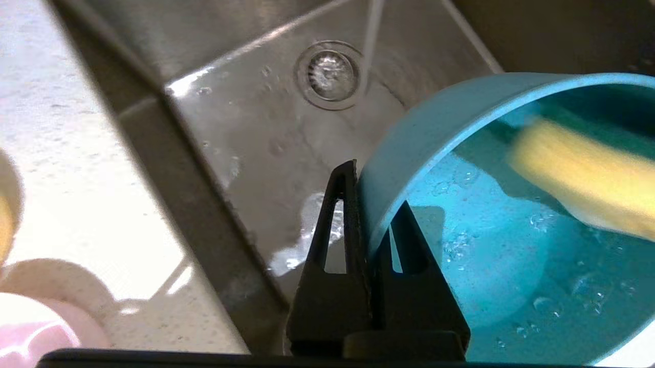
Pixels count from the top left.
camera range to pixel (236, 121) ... 453 millimeters
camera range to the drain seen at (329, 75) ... 482 millimeters
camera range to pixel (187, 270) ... 234 millimeters
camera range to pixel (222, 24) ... 411 millimeters
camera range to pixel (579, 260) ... 140 millimeters
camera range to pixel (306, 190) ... 455 millimeters
